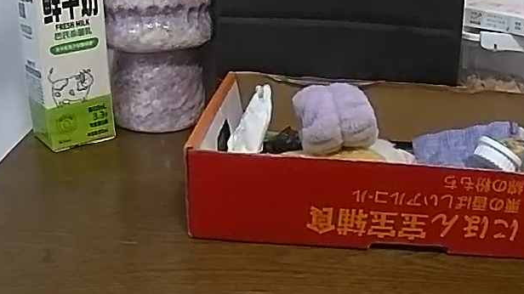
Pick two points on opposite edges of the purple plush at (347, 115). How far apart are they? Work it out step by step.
Actual span ~ 5.4 cm
Endpoints: (300, 124), (374, 110)
Apparent span = sqrt((374 - 300)**2 + (124 - 110)**2) = 75 px
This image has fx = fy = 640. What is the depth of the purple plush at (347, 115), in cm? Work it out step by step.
Depth = focal length * actual span / apparent span = 640 * 5.4 / 75 = 46.1 cm
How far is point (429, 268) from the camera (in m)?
0.432
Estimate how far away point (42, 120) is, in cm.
62.9
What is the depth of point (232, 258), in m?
0.444
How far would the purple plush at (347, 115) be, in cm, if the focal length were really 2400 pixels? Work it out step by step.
Depth = focal length * actual span / apparent span = 2400 * 5.4 / 75 = 172.8 cm
